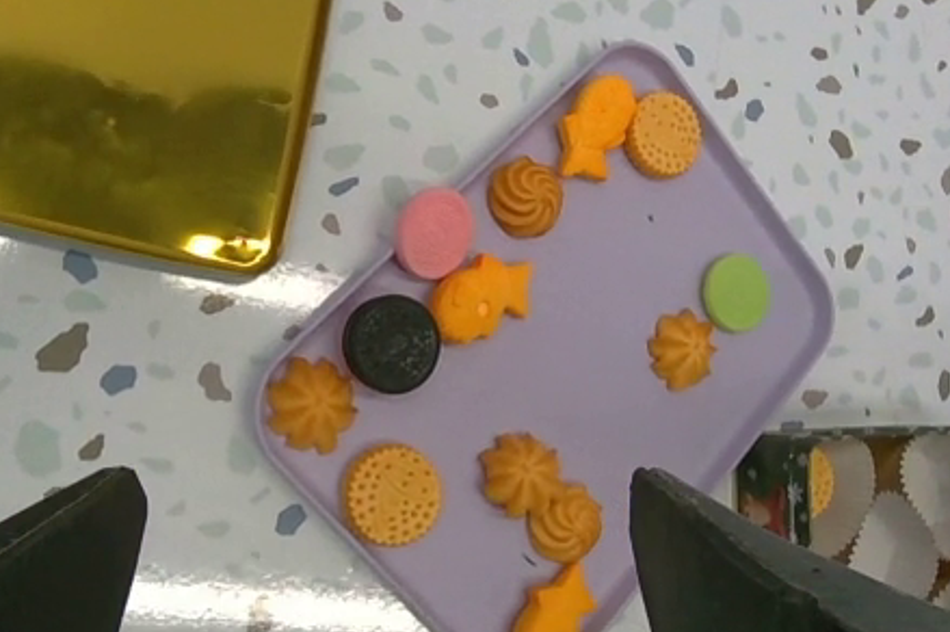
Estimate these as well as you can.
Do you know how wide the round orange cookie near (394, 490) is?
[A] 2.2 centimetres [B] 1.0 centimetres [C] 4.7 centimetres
[C]
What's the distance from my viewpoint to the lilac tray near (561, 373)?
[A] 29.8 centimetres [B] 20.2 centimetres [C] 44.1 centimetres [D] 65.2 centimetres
[C]
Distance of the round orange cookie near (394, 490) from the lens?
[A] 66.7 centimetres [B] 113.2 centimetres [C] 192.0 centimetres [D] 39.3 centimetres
[D]
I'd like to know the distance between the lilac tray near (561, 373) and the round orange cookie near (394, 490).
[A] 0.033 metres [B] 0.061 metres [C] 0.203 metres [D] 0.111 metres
[D]
